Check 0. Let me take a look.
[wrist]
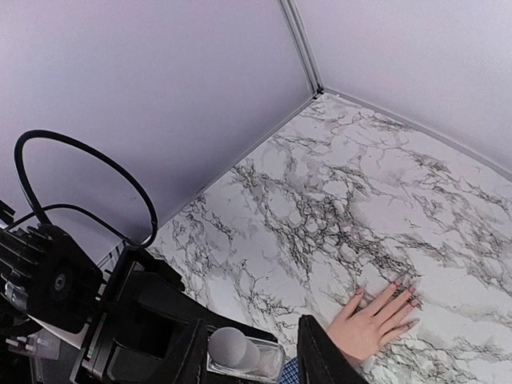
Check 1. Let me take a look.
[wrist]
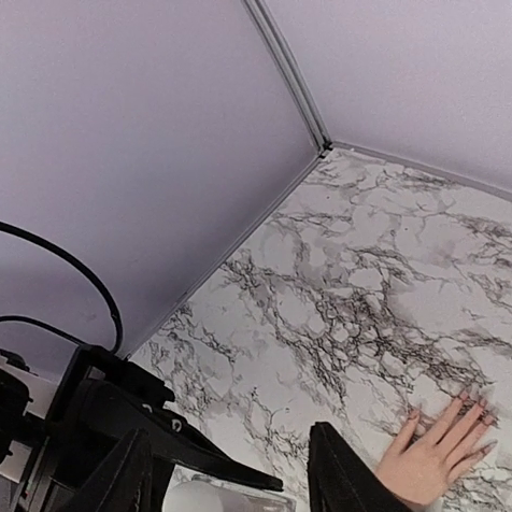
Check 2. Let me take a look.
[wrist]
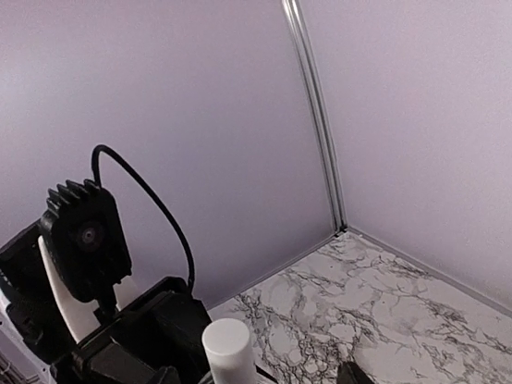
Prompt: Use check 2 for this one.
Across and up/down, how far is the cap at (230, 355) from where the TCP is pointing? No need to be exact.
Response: 8 mm left, 13 mm up.

